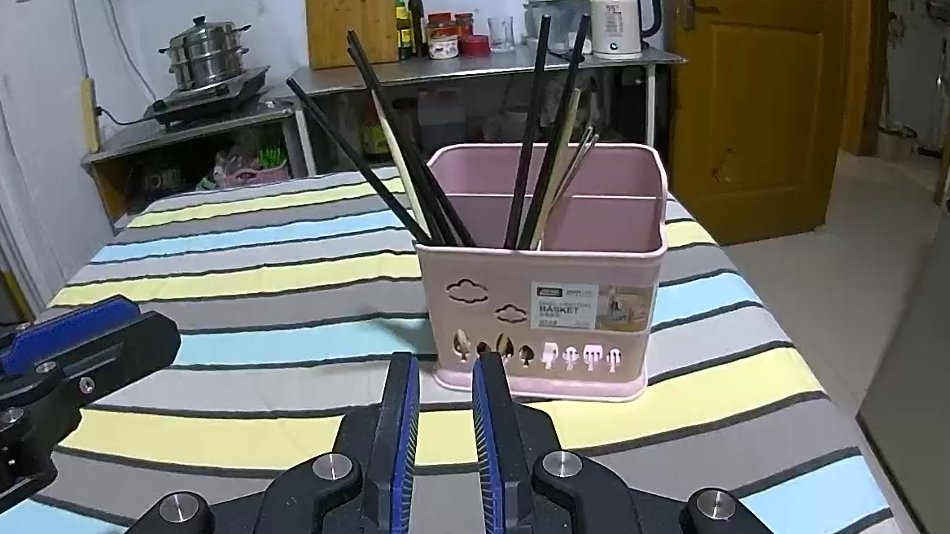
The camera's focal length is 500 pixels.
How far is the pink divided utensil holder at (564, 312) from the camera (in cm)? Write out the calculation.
Actual size ≈ 13.7 cm
Edge pixels: (420, 266), (659, 273)
Apparent size = √((659 - 420)² + (273 - 266)²) = 239 px
Depth = focal length × actual size / apparent size = 500 × 13.7 / 239 = 28.7 cm
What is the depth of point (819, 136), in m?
1.489
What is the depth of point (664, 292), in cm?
38.8
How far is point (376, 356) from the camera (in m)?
0.370
